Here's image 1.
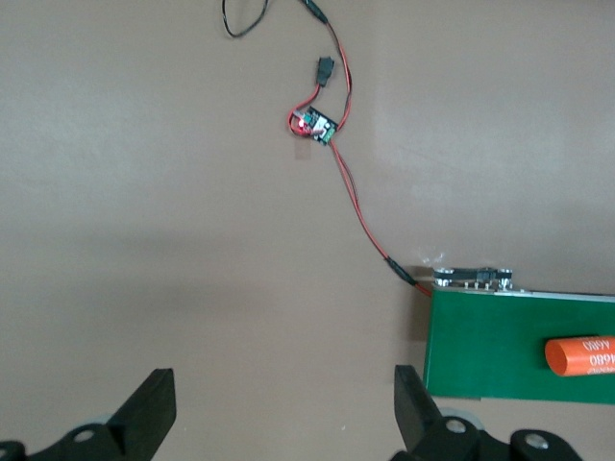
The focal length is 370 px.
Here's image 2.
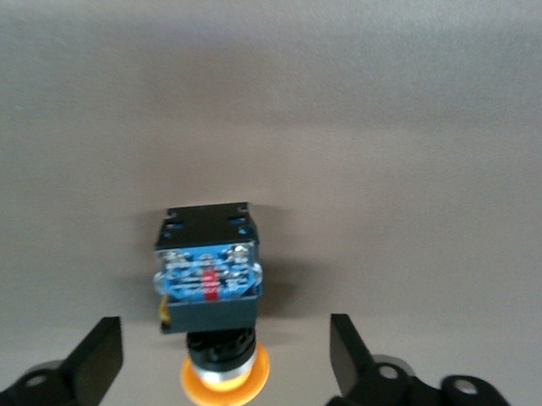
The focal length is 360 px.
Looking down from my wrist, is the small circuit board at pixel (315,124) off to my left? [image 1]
no

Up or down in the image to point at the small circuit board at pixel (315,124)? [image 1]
up

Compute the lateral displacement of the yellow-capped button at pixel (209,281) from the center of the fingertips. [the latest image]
left 4mm

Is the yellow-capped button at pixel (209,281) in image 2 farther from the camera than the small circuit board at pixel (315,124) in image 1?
no

